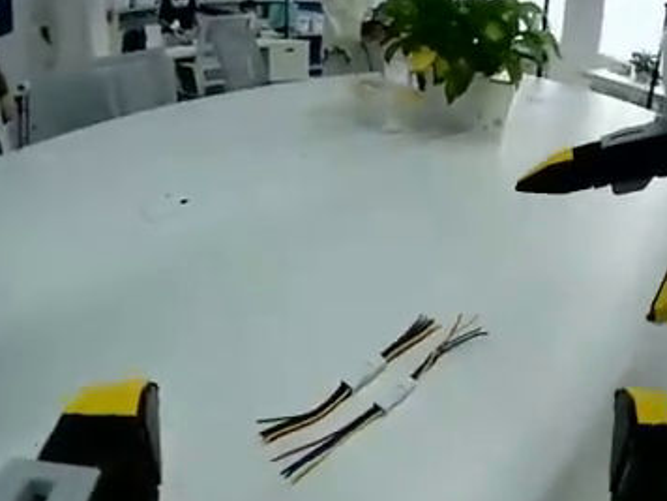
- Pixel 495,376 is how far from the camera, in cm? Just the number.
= 25.9
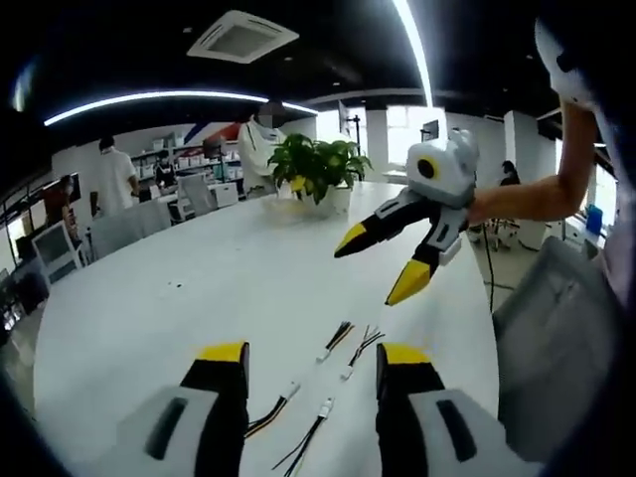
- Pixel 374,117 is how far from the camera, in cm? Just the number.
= 493.1
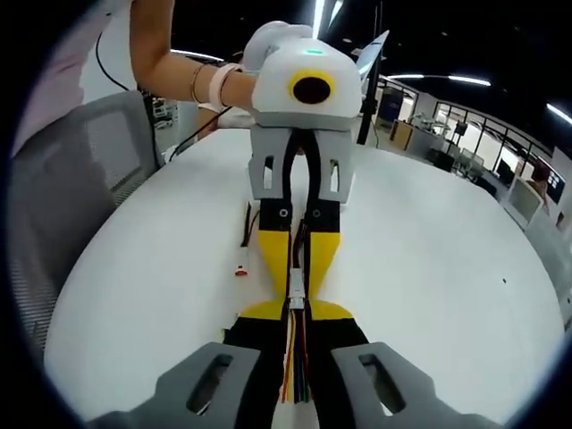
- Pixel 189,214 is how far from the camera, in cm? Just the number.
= 18.9
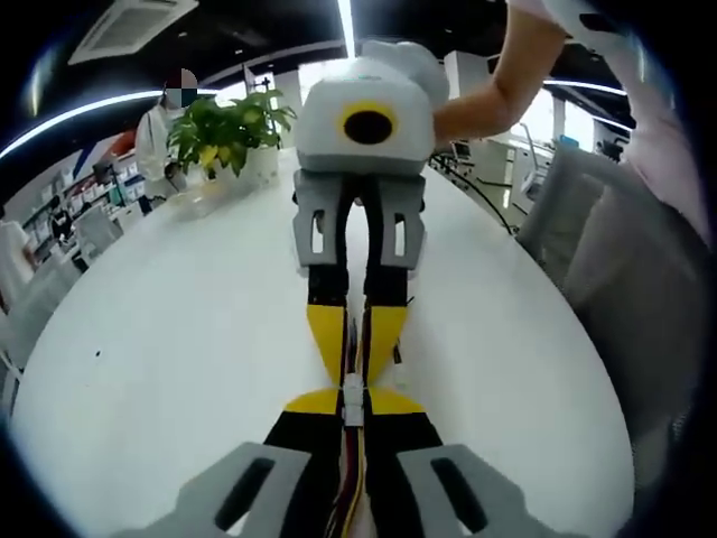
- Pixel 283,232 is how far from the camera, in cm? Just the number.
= 35.3
